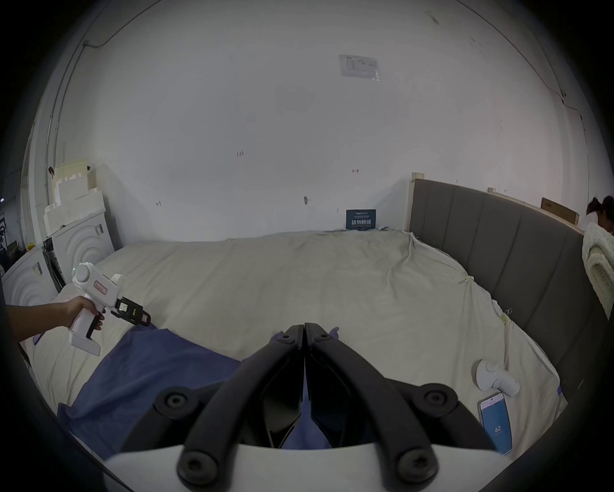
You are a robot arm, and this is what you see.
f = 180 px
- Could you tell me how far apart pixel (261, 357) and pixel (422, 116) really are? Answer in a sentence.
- In the real scene, pixel (261, 357) and pixel (422, 116) are separated by 127.6 centimeters, point to point.
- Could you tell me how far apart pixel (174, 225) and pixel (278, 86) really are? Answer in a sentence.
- In the real scene, pixel (174, 225) and pixel (278, 86) are separated by 104.7 centimeters, point to point.
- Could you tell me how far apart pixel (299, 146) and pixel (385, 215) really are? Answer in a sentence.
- In the real scene, pixel (299, 146) and pixel (385, 215) are separated by 62.2 centimeters, point to point.
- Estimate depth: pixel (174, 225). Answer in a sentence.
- The camera is separated from pixel (174, 225) by 99.2 centimeters.
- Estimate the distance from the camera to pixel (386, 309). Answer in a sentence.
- As far as I can tell, pixel (386, 309) is 41.5 centimeters from the camera.
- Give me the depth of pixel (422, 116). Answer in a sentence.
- The camera is separated from pixel (422, 116) by 75.4 centimeters.
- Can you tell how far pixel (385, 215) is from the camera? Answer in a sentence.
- Seen from the camera, pixel (385, 215) lies at a depth of 100.3 centimeters.
